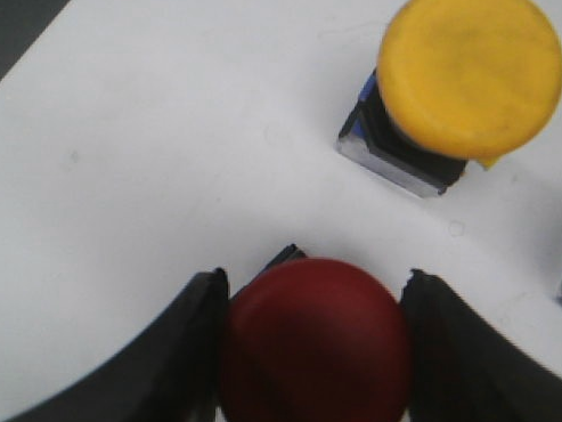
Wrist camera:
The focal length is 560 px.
Operator: Looking at this photo, what's the depth of point x=285, y=155?
Robot: 7.3 inches
Operator: Would you say point x=358, y=276 lies more than 3 inches from where the camera is? (Y/N)
Robot: Y
Operator: If I'm looking through this camera, how far away is point x=179, y=242?
Robot: 7.2 inches
